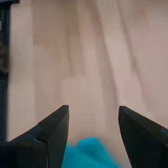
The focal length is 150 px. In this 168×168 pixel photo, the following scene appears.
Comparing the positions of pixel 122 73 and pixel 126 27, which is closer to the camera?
pixel 122 73

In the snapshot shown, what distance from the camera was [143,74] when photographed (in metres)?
0.272

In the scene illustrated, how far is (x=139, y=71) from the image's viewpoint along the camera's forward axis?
27.4 centimetres

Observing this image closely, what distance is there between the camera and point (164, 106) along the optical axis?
0.255 m

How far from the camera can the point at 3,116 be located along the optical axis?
0.807 ft

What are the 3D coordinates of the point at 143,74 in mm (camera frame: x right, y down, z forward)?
(105, -17, 273)

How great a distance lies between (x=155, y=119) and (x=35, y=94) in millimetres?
204

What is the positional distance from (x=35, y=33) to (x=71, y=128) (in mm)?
195

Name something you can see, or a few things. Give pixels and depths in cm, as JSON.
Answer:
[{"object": "black frame rail", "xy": [0, 70], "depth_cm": 24.5}]

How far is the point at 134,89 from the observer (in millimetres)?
264

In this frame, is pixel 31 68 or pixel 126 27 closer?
pixel 31 68

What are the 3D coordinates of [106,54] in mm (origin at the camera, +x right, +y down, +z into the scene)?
(42, -55, 284)

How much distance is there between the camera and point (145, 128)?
0.072 m

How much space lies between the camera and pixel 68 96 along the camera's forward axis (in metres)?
0.258

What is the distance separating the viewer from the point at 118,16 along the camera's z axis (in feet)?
1.025

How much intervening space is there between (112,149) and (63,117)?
0.181 metres

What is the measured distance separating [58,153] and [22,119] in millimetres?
192

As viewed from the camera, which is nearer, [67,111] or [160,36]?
[67,111]
